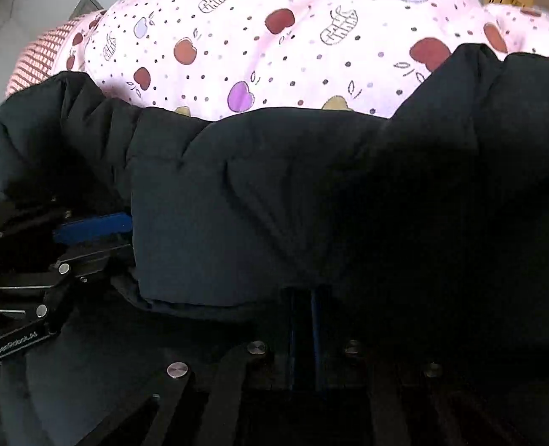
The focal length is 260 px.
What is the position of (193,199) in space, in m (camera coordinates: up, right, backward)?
(0.015, -0.052, -0.159)

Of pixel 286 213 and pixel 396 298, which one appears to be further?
pixel 286 213

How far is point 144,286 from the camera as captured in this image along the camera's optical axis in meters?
0.165

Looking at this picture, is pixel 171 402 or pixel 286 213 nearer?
pixel 171 402

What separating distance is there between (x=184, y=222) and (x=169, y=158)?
0.050 meters

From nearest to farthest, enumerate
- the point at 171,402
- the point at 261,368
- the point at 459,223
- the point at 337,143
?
1. the point at 171,402
2. the point at 261,368
3. the point at 459,223
4. the point at 337,143

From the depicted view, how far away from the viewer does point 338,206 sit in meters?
0.132

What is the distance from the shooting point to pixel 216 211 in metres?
0.152

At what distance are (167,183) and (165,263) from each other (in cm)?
5.5

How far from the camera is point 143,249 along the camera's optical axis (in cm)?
16.5

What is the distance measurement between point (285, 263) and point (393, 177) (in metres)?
0.072

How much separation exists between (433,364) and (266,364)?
5.5 centimetres

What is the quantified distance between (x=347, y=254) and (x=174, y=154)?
132 millimetres

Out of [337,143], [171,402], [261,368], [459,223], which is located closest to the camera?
[171,402]

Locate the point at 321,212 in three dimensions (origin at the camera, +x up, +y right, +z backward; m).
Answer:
(0.006, 0.024, -0.135)

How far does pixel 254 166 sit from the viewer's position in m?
0.146

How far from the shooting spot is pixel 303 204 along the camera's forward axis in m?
0.138

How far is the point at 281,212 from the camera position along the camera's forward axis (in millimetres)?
141

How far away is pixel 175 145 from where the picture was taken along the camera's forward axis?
0.172m

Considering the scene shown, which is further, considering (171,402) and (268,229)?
(268,229)

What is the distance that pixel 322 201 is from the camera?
134 mm

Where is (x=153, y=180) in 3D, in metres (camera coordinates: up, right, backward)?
(0.031, -0.089, -0.175)

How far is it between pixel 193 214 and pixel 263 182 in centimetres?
4.9
